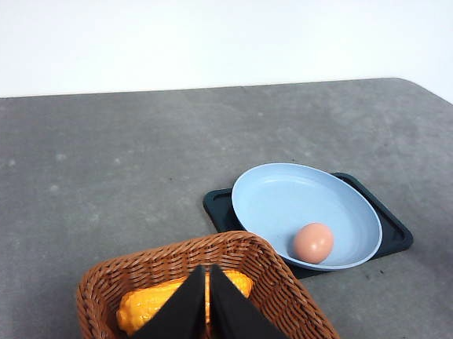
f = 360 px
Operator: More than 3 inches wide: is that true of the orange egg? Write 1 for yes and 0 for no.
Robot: 0
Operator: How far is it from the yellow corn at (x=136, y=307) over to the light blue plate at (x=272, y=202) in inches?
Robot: 11.2 inches.
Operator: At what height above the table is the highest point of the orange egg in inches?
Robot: 1.5 inches.
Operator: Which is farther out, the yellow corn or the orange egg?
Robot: The orange egg.
